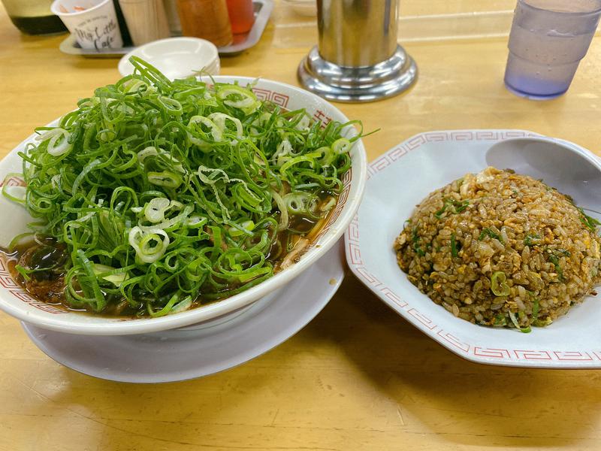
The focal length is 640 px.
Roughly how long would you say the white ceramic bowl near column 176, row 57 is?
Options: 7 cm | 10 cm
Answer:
10 cm
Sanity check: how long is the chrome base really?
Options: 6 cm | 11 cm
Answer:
11 cm
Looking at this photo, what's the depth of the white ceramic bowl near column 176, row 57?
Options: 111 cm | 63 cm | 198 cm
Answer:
63 cm
